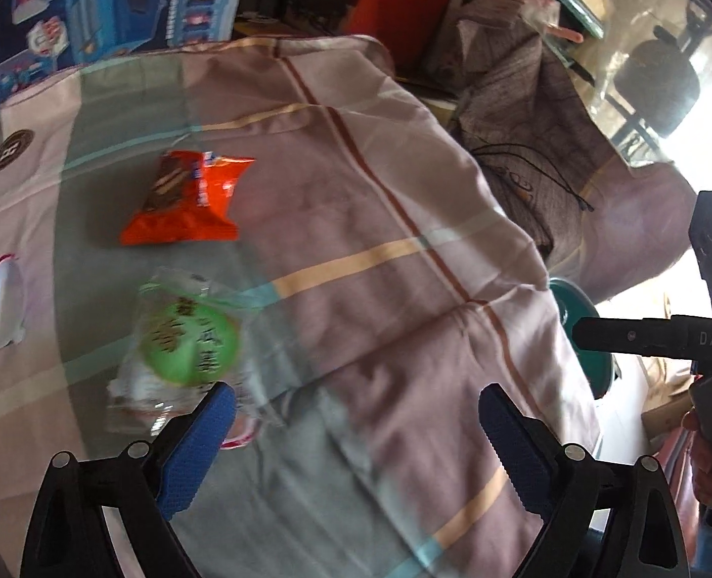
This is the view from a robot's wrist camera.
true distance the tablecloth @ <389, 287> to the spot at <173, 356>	0.16 meters
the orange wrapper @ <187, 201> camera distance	0.17 meters
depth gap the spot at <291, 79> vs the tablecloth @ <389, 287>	0.09 meters
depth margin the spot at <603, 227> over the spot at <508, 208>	0.09 meters
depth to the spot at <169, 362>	0.12 meters
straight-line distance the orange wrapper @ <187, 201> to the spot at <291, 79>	0.27 meters
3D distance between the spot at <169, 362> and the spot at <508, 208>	0.55 meters
